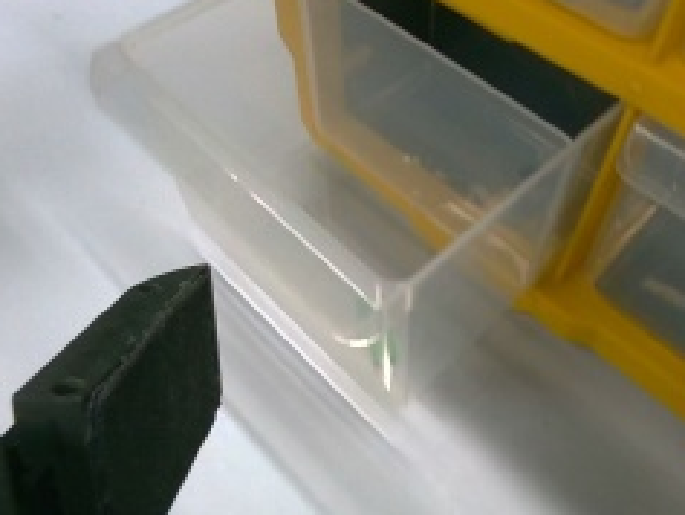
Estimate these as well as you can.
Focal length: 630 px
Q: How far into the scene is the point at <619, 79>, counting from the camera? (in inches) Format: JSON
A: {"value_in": 6.0}
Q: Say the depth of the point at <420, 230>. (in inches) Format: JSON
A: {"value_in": 10.1}
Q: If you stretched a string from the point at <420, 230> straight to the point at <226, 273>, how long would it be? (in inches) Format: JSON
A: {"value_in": 3.2}
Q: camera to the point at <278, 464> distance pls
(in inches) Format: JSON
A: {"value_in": 8.5}
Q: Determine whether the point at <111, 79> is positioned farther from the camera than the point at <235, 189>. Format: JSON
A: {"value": true}
